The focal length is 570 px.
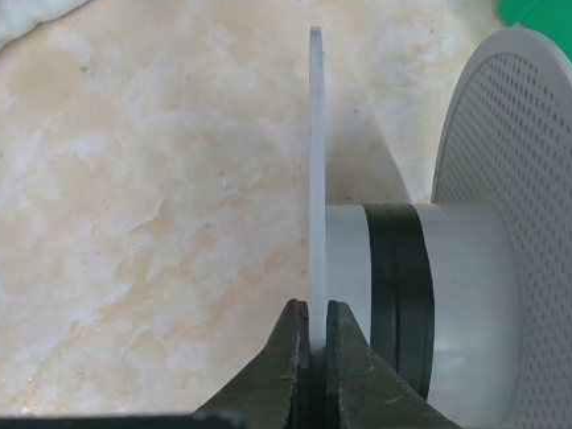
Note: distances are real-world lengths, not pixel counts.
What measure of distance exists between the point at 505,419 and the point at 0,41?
0.295 metres

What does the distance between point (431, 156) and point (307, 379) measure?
0.237 m

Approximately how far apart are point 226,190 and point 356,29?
118mm

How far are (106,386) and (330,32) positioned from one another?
0.751 feet

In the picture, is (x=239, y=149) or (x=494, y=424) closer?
(x=494, y=424)

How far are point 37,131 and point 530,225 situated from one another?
0.849 feet

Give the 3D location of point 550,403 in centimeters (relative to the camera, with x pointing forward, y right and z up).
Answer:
(14.7, 7.2, -5.1)

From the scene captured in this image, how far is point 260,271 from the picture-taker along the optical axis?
310mm

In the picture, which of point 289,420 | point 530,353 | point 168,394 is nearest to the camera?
point 289,420

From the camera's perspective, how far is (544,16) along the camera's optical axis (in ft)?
1.000

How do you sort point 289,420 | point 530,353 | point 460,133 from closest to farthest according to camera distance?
1. point 289,420
2. point 530,353
3. point 460,133

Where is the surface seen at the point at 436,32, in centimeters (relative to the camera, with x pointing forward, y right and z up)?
(32.9, 8.7, 10.5)

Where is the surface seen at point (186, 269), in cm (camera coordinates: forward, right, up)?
(30.9, -5.3, -3.0)

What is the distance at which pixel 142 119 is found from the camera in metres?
0.318

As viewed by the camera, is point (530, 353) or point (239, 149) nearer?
point (530, 353)

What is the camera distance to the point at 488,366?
170mm

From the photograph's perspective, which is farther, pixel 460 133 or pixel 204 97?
pixel 204 97

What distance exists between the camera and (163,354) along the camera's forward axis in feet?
0.996

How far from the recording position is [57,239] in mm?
309

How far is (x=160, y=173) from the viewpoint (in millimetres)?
315

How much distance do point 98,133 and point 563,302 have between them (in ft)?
0.831

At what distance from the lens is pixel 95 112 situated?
1.043 feet

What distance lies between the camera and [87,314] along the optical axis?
30.5 cm
